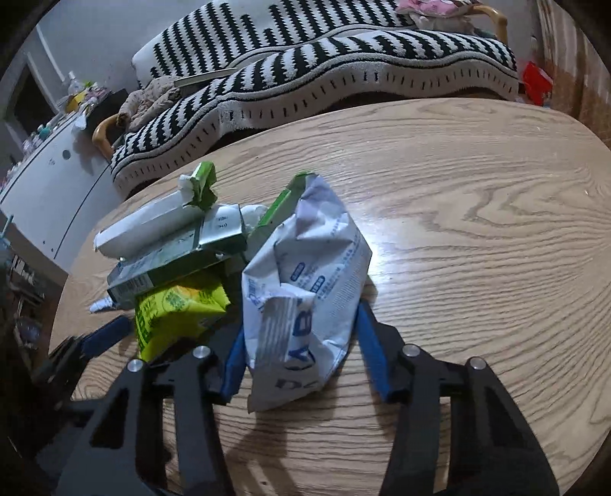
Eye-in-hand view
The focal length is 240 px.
Need depth of the spot at (146, 392) from the camera. Roughly is fine.
2 in
distance camera the spot at (323, 427)
Roughly is fine.
4 in
Work out how far the spot at (277, 258) is from the spot at (146, 392).
1) 3 in
2) 2 in
1
What distance separates the spot at (304, 105) from the camera?
1) 40 in
2) 22 in
2
camera to the spot at (124, 181) distance pls
1) 46 in
2) 16 in
3) 27 in
3
Need depth of the spot at (363, 72) from the camera.
1) 10 in
2) 19 in
2
From where the camera is, is the spot at (425, 265) the more distant one compared to the spot at (277, 258)?
1) Yes
2) No
1
